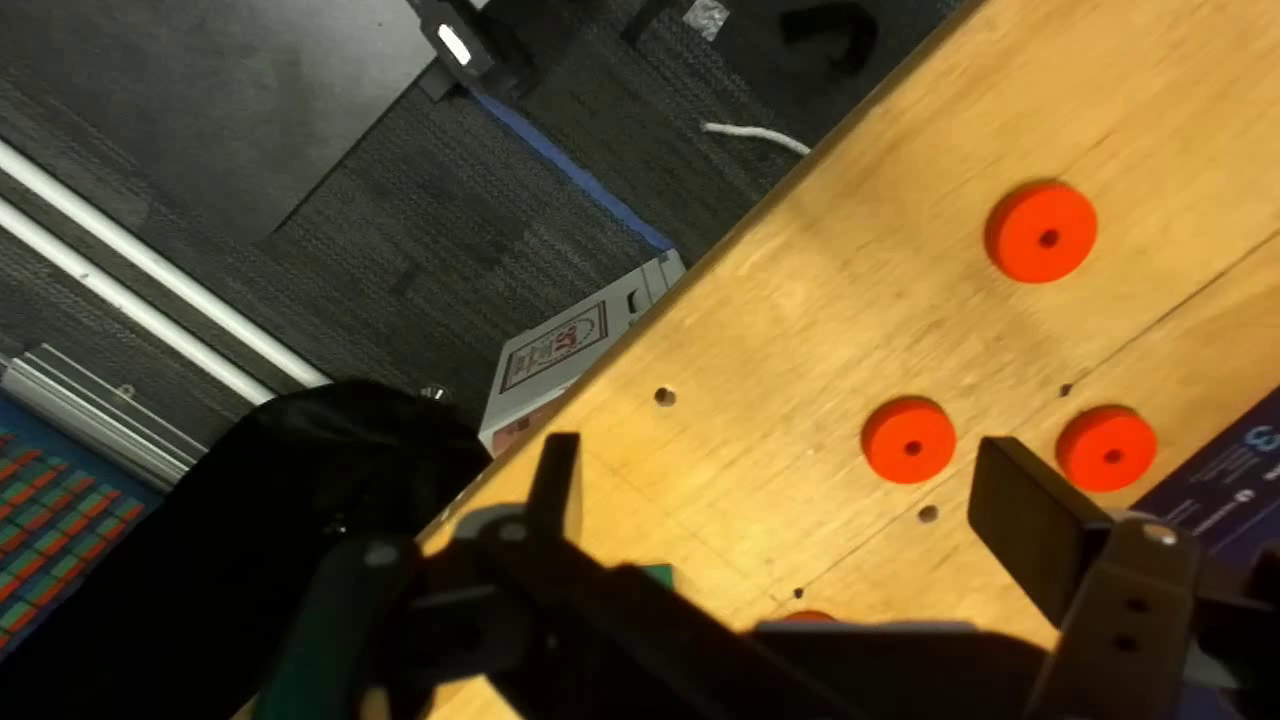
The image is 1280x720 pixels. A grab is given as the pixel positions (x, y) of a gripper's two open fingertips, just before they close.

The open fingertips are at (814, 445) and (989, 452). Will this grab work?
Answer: Yes

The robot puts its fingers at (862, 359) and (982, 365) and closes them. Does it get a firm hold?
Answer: No

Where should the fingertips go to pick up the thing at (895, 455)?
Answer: [[844, 473], [968, 399]]

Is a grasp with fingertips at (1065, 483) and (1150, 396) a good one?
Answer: Yes

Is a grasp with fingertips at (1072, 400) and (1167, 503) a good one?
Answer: No

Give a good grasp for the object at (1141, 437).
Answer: [[1057, 483], [1159, 396]]

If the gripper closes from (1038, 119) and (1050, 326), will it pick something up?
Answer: Yes

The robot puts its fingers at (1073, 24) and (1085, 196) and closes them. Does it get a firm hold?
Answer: No

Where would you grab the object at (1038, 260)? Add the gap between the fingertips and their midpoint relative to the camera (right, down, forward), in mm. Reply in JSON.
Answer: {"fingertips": [[991, 300], [1086, 155]], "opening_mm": 59, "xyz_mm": [145, -49, 271]}

